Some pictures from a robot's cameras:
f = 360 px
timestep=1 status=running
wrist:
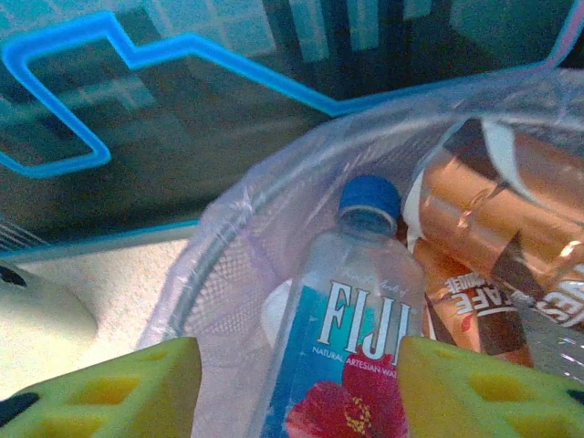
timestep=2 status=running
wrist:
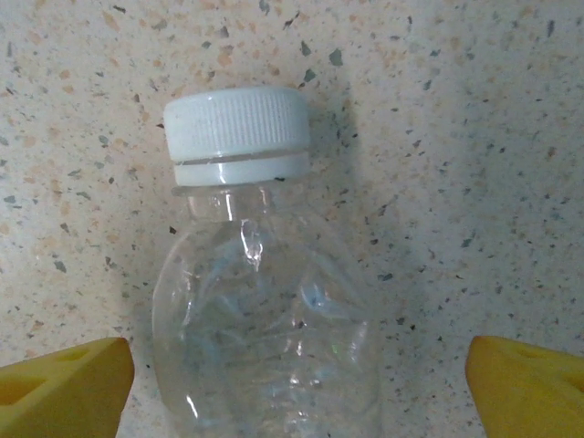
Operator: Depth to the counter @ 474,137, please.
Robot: The camera is 11 centimetres from the counter @ 474,137.
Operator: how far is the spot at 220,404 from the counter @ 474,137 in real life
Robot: Best guess: 12 centimetres.
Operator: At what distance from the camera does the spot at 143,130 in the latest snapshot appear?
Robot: Roughly 9 centimetres from the viewpoint.
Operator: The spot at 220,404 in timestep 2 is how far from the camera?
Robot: It's roughly 12 centimetres from the lens.
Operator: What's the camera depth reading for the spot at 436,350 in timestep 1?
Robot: Looks like 8 centimetres.
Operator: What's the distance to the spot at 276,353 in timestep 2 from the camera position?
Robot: Somewhere near 12 centimetres.
